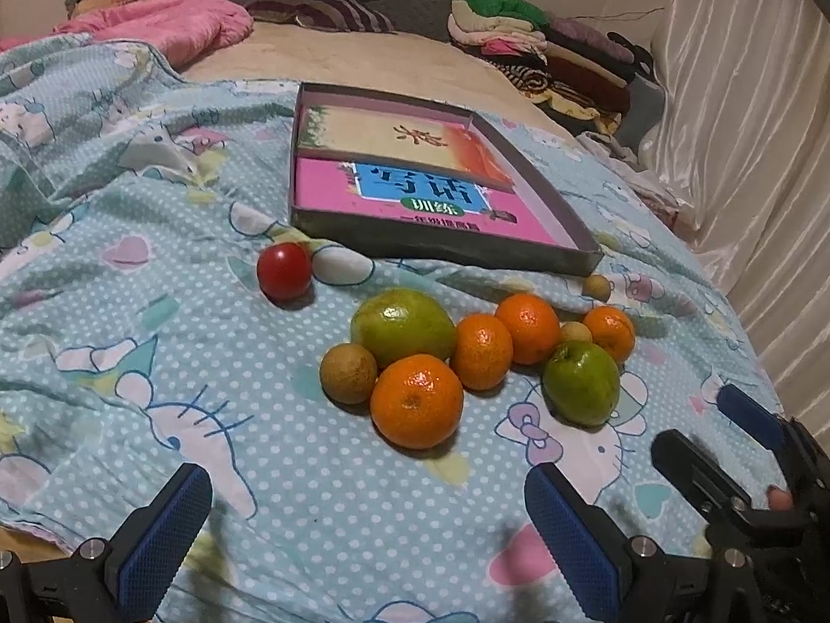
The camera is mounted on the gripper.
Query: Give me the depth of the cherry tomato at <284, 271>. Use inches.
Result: 7.1 in
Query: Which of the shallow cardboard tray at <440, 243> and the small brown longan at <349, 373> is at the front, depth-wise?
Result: The small brown longan
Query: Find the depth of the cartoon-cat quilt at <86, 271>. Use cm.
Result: 16.7 cm
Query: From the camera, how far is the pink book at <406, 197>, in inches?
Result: 10.8 in
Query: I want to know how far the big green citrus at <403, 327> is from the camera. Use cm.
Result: 17.0 cm
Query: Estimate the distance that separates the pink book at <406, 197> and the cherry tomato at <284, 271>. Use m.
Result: 0.143 m
